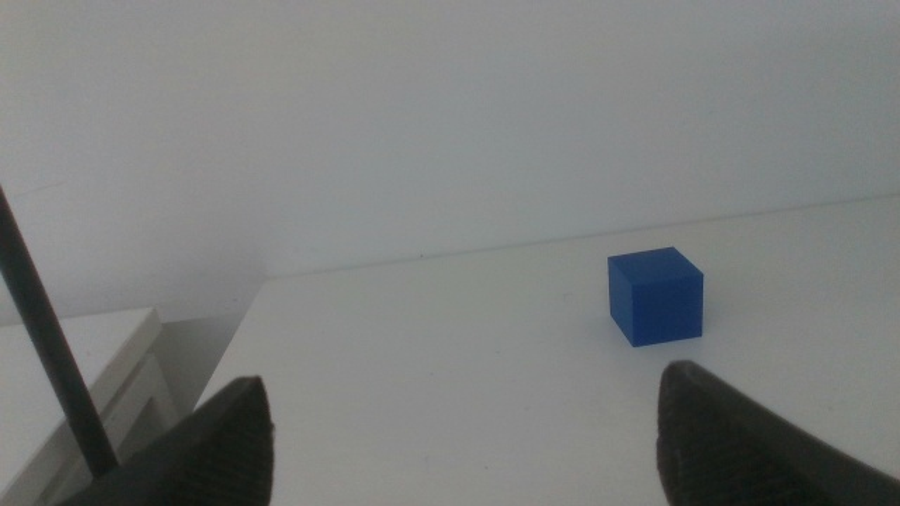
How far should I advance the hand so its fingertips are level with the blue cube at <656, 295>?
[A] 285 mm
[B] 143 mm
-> [A]
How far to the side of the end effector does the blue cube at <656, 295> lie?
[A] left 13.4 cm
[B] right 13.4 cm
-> [B]
